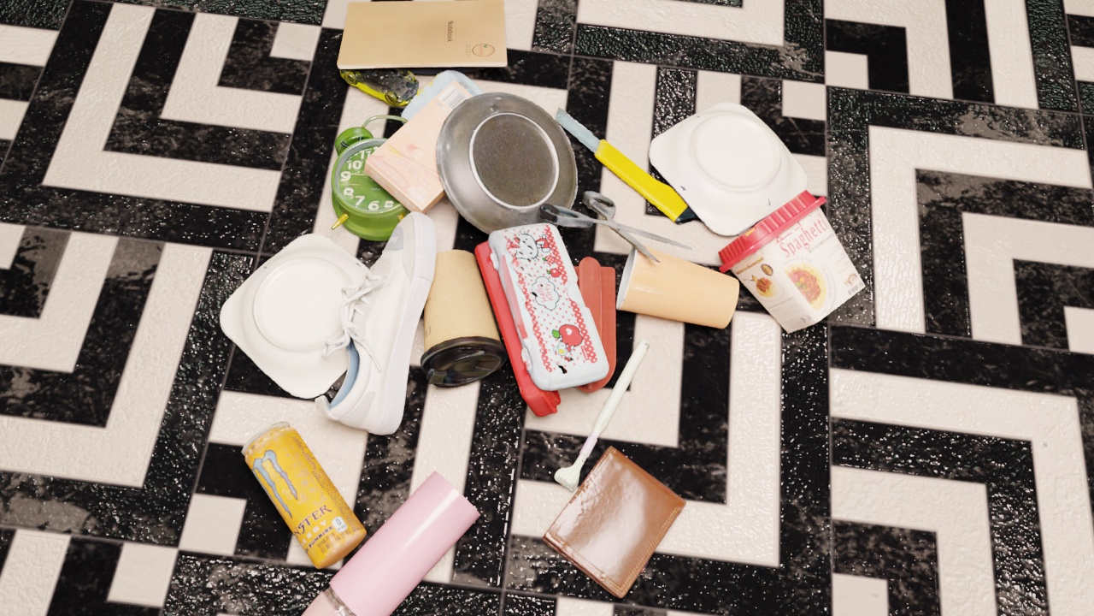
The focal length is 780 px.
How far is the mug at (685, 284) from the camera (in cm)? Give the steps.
Edge pixels: (621, 278), (737, 302)
True span across the line of sight ≈ 13.3 cm
Span in the image = √((737 − 621)² + (302 − 278)²) = 118 px
Distance = focal length × true span ÷ span in the image = 780 × 13.3 ÷ 118 = 87.9 cm
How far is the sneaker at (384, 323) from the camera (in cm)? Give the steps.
Edge pixels: (411, 212), (356, 428)
True span across the line of sight ≈ 23.6 cm
Span in the image = √((411 − 356)² + (428 − 212)²) = 223 px
Distance = focal length × true span ÷ span in the image = 780 × 23.6 ÷ 223 = 82.5 cm
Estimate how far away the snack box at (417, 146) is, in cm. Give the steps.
Edge pixels: (480, 92), (384, 188)
True span across the line of sight ≈ 15.6 cm
Span in the image = √((480 − 384)² + (188 − 92)²) = 136 px
Distance = focal length × true span ÷ span in the image = 780 × 15.6 ÷ 136 = 89.5 cm
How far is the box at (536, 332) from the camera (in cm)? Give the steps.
Edge pixels: (543, 223), (543, 416)
True span across the line of sight ≈ 20.4 cm
Span in the image = 416 − 223 = 193 px
Distance = focal length × true span ÷ span in the image = 780 × 20.4 ÷ 193 = 82.4 cm
